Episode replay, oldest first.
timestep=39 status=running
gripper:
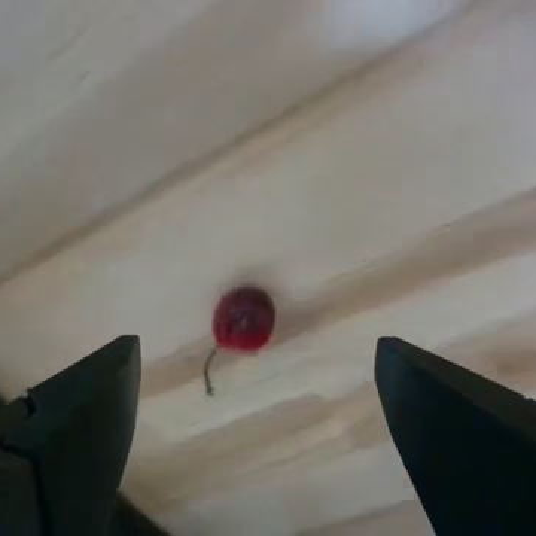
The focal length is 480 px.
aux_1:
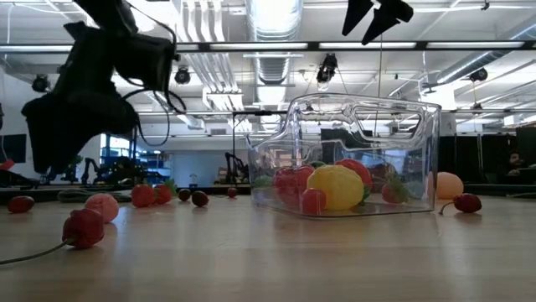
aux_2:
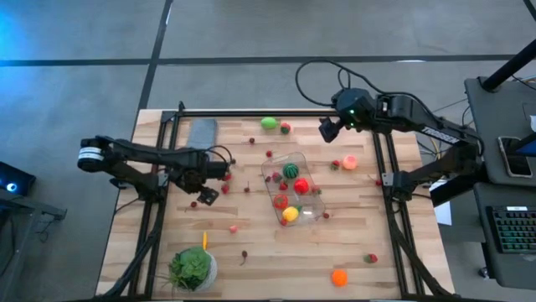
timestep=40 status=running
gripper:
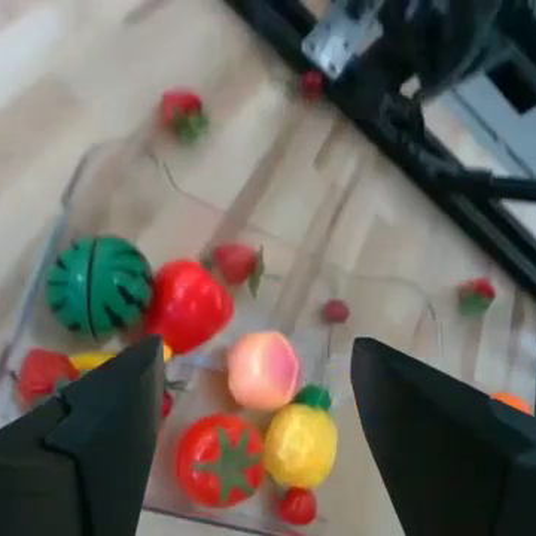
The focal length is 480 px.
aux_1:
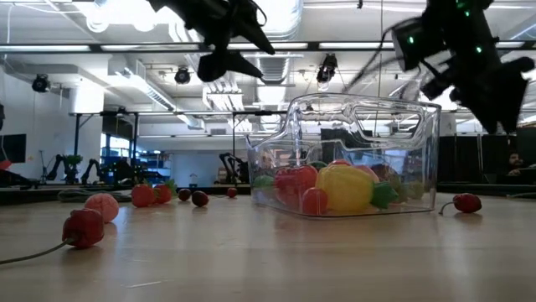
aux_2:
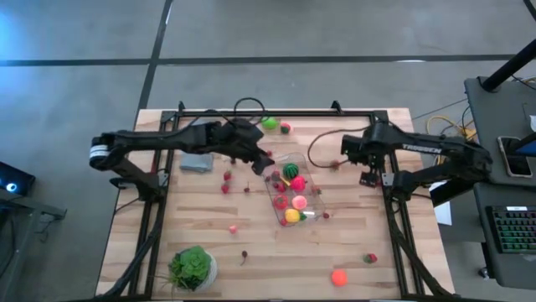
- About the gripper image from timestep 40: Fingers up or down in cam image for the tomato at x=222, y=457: down
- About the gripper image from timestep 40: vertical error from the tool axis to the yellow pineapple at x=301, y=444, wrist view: 15.6 centimeters down
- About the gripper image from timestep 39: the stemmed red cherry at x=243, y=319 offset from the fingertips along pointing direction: 4.0 centimeters
